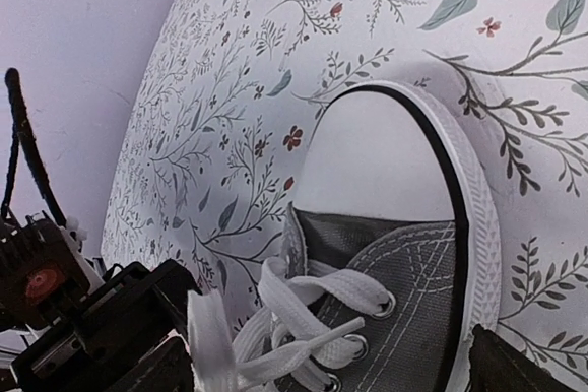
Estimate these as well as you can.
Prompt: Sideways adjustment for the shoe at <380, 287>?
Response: I'd say 14 mm to the right.

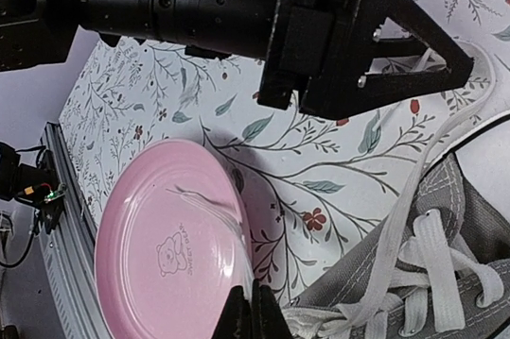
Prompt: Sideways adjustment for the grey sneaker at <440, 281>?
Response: I'd say 67 mm to the right.

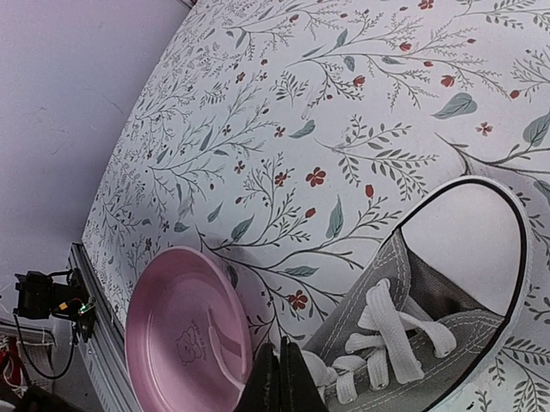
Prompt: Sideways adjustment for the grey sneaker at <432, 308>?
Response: I'd say 70 mm to the right.

